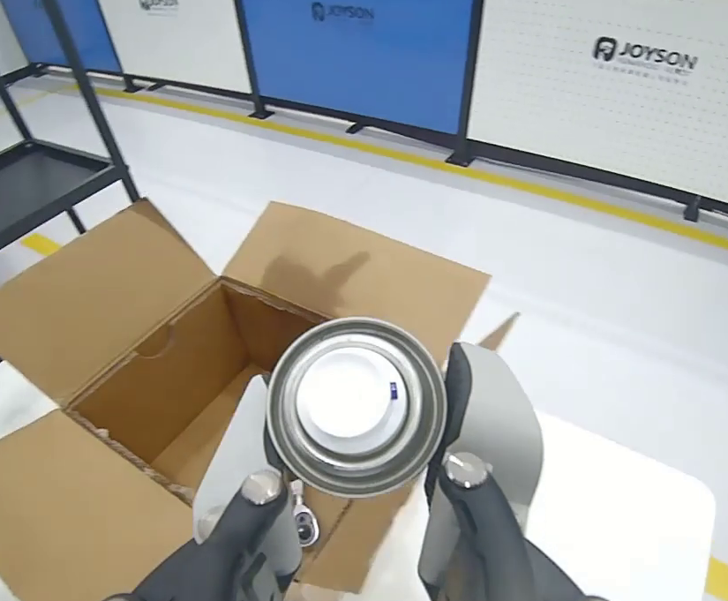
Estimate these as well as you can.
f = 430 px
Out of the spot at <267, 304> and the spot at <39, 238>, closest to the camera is the spot at <267, 304>.
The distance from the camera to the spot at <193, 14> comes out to 2.68 m.
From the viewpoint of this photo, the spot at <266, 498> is 0.08 m away.
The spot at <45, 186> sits 0.82 m from the camera.
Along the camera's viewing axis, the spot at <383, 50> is 2.40 m out.
